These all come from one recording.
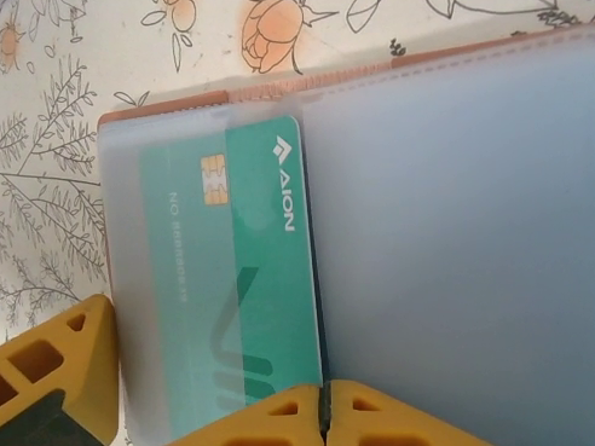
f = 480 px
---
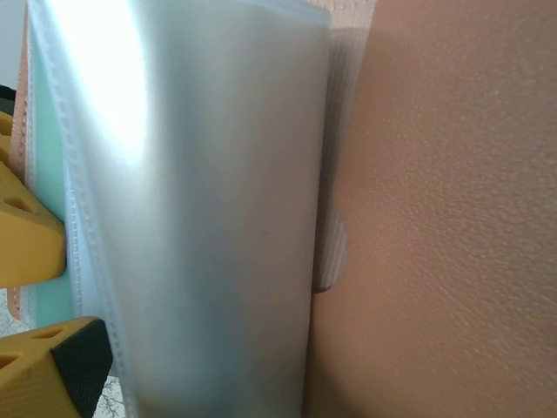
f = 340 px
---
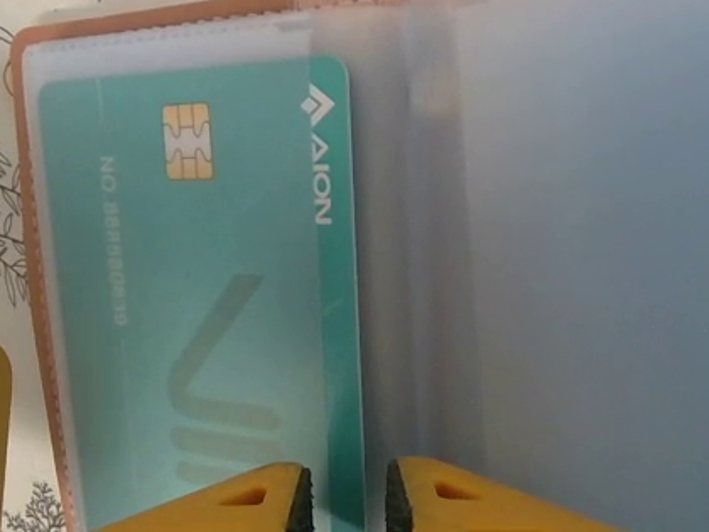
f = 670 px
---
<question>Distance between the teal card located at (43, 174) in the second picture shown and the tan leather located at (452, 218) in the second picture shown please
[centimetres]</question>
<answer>10.1 centimeters</answer>
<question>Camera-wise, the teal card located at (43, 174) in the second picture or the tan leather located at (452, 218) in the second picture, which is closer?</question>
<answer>the tan leather</answer>
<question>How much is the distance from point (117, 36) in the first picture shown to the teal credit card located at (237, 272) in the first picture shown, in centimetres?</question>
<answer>9.1 centimeters</answer>
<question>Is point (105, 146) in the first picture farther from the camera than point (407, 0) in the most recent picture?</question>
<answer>yes</answer>
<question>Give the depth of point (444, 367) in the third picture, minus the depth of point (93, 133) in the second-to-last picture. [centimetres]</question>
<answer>3.6 centimeters</answer>
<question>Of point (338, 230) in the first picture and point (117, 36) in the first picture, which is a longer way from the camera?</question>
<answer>point (117, 36) in the first picture</answer>
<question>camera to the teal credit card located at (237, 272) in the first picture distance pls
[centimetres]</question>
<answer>10.4 centimeters</answer>
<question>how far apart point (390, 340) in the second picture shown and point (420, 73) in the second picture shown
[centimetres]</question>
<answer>5.1 centimeters</answer>
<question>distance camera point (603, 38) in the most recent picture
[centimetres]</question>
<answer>8.3 centimeters</answer>
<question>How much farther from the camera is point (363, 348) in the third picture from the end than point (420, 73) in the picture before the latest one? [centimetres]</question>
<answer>2.9 centimeters</answer>
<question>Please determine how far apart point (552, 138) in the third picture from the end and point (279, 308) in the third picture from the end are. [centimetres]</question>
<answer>5.9 centimeters</answer>
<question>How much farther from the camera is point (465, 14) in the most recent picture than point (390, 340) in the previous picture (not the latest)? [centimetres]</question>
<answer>2.1 centimeters</answer>
